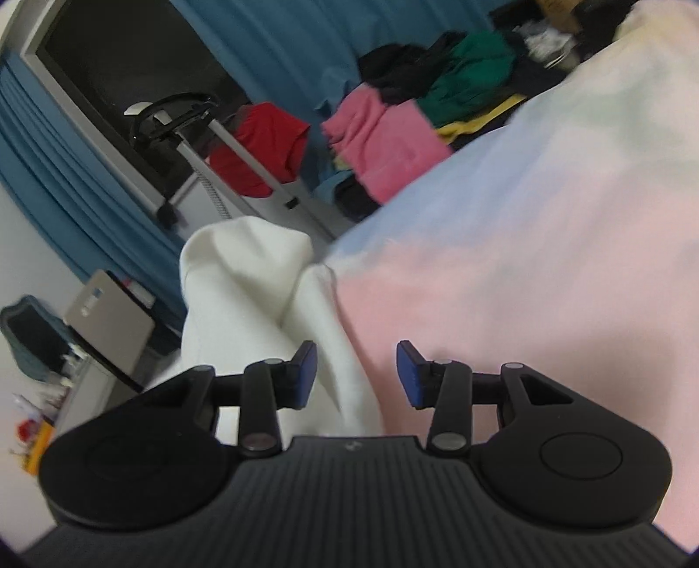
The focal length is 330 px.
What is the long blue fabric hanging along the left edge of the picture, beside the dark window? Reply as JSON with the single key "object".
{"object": "curtain"}

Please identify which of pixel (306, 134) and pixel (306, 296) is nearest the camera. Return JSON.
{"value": "pixel (306, 296)"}

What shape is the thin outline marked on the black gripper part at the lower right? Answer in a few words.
A circle or oval

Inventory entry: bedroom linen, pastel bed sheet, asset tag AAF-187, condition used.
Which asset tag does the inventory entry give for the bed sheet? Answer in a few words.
Asset tag AAF-187

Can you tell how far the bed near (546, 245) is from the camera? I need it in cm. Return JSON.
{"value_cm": 18.8}

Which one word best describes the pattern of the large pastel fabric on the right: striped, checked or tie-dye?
Tie-dye

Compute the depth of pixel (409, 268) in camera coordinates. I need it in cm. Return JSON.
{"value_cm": 25.7}

